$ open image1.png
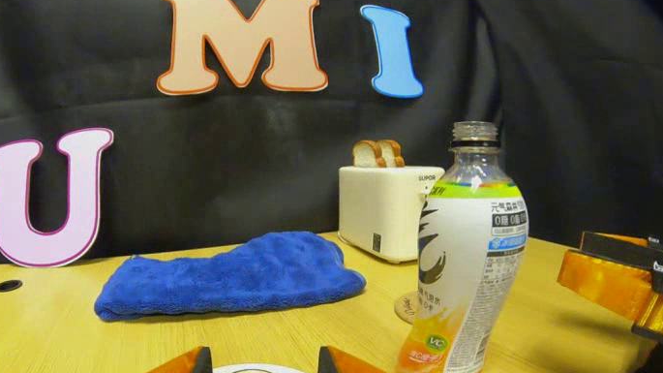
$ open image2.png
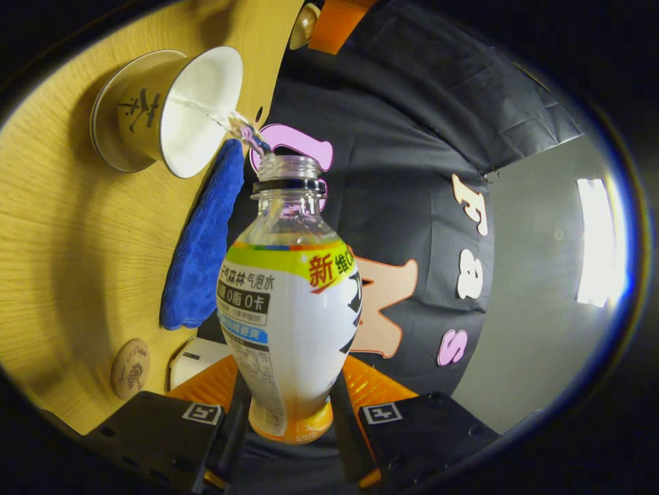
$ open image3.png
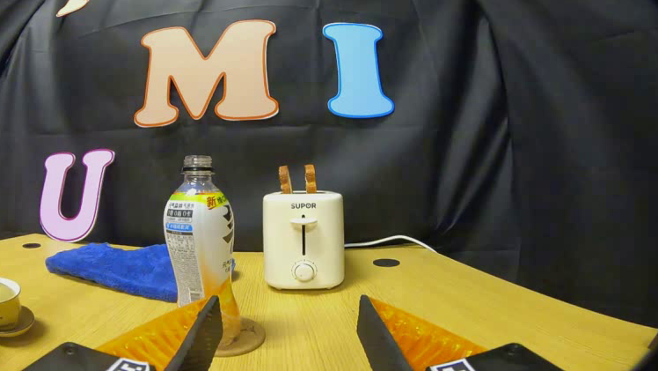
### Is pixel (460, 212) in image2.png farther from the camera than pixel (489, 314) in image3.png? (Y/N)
Y

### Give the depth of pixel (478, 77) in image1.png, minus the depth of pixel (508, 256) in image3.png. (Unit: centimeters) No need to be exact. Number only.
14

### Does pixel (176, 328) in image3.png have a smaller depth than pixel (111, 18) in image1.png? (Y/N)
Y

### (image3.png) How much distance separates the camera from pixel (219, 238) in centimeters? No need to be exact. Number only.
23

